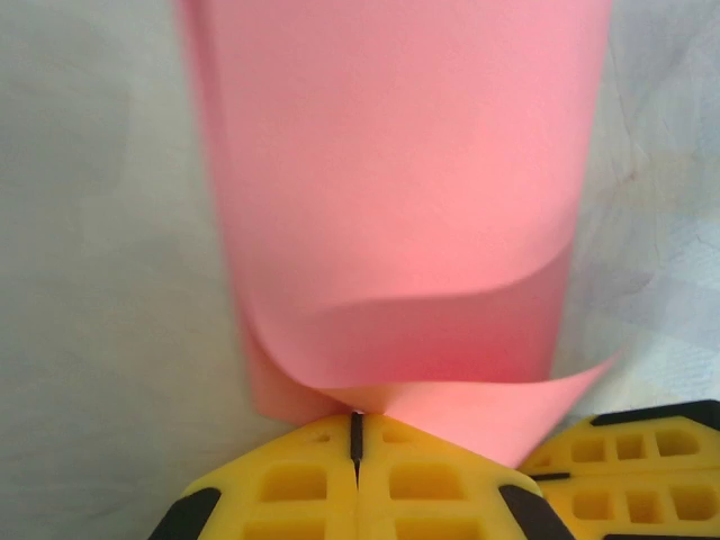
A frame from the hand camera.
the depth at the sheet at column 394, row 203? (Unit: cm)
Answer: 8.4
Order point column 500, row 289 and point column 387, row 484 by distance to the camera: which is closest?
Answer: point column 387, row 484
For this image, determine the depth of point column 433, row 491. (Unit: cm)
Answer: 7.1
